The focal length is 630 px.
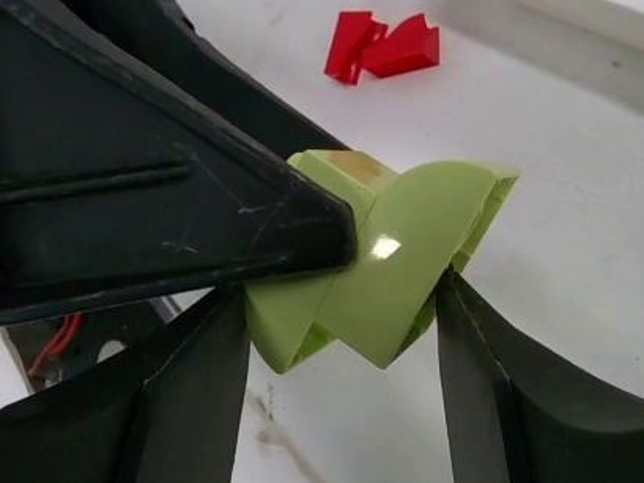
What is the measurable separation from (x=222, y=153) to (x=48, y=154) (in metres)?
0.034

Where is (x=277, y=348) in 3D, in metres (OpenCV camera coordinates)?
(-0.009, 0.023, 0.139)

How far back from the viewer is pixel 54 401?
0.265 ft

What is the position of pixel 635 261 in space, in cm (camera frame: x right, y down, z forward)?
(11.1, 0.7, 21.2)

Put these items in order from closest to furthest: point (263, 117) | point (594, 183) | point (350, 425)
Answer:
point (263, 117), point (594, 183), point (350, 425)

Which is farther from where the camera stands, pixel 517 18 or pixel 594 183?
pixel 517 18

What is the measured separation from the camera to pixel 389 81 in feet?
0.938

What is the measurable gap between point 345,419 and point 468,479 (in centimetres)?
17.9

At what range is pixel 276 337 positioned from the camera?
0.456ft

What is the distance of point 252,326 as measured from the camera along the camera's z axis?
0.141m

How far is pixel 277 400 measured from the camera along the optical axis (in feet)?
0.987

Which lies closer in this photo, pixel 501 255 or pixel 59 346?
pixel 501 255

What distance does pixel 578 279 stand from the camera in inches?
8.79

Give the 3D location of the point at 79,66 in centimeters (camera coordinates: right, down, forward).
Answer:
(-4.6, -3.3, 11.9)

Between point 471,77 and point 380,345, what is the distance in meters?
0.168

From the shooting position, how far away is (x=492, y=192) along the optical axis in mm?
132

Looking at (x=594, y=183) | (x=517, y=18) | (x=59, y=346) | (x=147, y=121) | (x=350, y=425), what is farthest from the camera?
(x=59, y=346)

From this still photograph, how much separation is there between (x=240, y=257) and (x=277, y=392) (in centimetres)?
19.1

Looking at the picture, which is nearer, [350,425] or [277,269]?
[277,269]

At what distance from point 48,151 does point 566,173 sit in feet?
0.596

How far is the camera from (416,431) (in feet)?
0.838

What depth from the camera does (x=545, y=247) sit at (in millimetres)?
232

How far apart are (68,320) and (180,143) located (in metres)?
0.307
